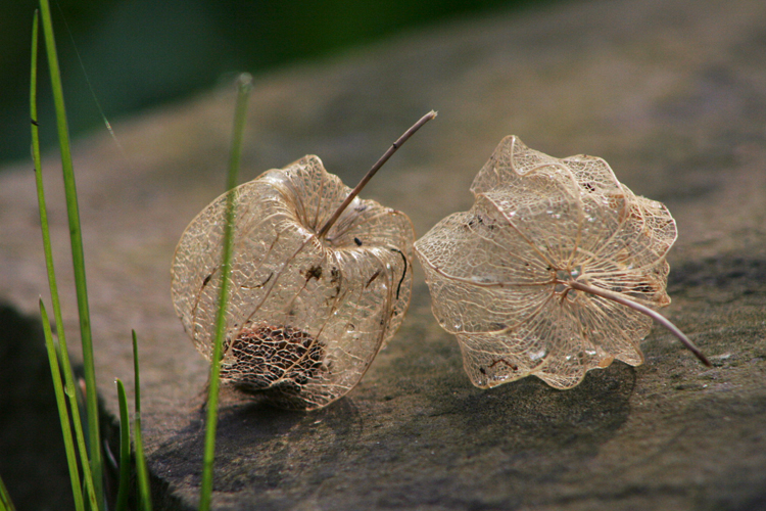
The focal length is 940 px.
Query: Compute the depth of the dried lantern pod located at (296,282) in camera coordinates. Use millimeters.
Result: Roughly 144 millimeters.
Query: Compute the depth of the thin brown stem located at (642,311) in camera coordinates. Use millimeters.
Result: Roughly 132 millimeters.
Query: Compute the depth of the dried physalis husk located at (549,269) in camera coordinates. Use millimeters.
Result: Roughly 139 millimeters.
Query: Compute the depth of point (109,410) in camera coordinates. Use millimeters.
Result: Roughly 165 millimeters.
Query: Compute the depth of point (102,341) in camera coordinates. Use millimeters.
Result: Roughly 192 millimeters.
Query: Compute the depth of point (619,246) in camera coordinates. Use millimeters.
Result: Roughly 142 millimeters.
